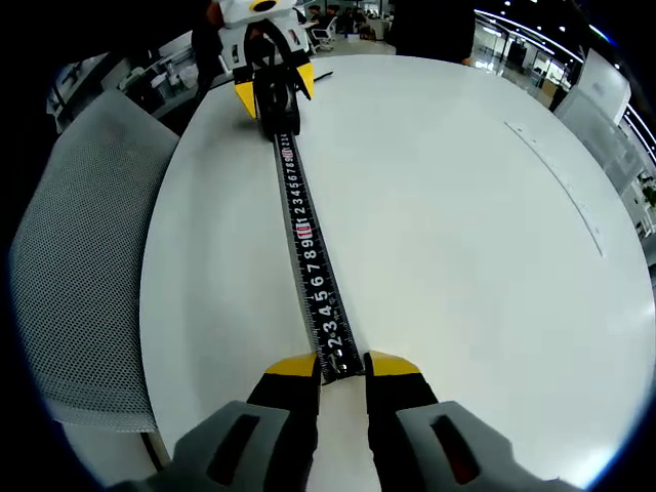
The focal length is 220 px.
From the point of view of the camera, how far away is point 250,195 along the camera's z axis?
19.2 centimetres

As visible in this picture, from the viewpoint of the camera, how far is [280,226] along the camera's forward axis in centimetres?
17.4

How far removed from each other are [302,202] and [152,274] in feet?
0.56

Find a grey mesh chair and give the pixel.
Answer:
[88, 277]

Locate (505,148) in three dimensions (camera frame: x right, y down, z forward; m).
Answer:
(0.263, -0.160, 0.230)

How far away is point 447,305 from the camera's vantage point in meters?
0.14

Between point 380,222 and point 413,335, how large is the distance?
0.296 feet

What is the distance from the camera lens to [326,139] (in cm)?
22.6

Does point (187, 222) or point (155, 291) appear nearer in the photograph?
point (155, 291)

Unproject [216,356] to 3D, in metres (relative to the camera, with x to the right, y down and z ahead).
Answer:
(-0.087, 0.076, 0.128)

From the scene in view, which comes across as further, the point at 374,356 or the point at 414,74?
the point at 414,74

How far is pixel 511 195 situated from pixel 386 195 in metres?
0.16

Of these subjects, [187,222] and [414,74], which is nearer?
[187,222]

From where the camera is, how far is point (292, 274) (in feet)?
0.51

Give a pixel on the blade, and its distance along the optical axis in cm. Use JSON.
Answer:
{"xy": [305, 246], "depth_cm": 15.0}

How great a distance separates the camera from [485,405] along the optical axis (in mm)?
101

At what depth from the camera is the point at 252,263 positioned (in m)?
0.16

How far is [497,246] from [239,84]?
1.037ft

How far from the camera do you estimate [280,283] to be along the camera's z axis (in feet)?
0.50
